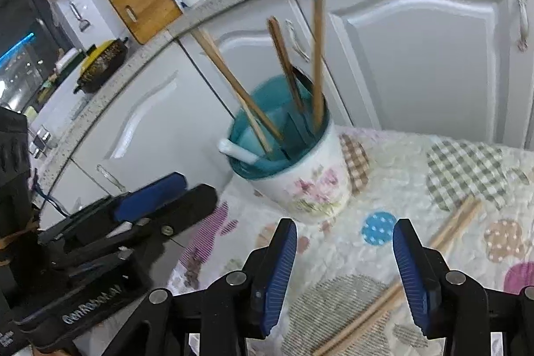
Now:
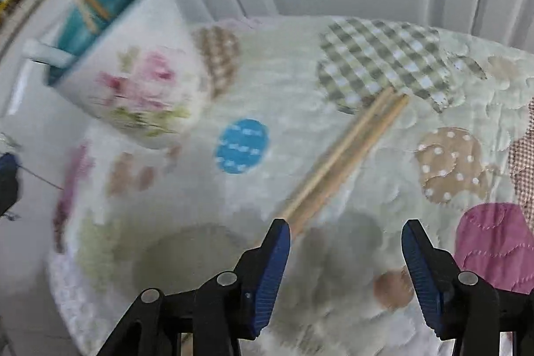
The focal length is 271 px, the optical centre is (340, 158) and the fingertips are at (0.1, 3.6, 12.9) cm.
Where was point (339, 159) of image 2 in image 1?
[442, 239]
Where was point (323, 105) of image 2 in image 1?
[431, 205]
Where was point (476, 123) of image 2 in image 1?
[520, 216]
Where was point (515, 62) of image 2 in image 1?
out of view
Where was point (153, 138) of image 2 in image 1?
[312, 218]
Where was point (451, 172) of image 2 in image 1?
[504, 245]
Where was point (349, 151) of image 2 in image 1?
[447, 235]
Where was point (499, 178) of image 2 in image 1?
[531, 247]
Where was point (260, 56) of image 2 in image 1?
[385, 166]
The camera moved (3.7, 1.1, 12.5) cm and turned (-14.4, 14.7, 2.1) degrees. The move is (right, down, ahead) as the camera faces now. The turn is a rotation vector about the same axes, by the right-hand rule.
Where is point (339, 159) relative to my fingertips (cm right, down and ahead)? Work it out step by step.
Same point in image 1: (442, 239)
Lens distortion: too large to triangulate
Depth ≈ 16.3 cm
Right of the camera = (x − centre x) × depth / focal length = (339 − 340) × 16.3 / 271 = -0.1 cm
Down from the camera = (y − centre y) × depth / focal length = (159 − 158) × 16.3 / 271 = 0.1 cm
Offset = (right, down, depth) − fingertips = (-0.1, 0.1, 16.3) − (0.1, 3.6, 12.9) = (-0.2, -3.5, 3.4) cm
Between the fingers? no
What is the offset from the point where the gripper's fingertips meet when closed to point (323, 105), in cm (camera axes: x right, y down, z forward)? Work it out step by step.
Same point in image 1: (431, 205)
Lens distortion: too large to triangulate
Depth ≈ 18.2 cm
Right of the camera = (x − centre x) × depth / focal length = (323 − 340) × 18.2 / 271 = -1.1 cm
Down from the camera = (y − centre y) × depth / focal length = (105 − 158) × 18.2 / 271 = -3.6 cm
Offset = (right, down, depth) − fingertips = (-1.1, -3.6, 18.2) − (0.1, 3.6, 12.9) = (-1.2, -7.2, 5.3) cm
Between the fingers? no
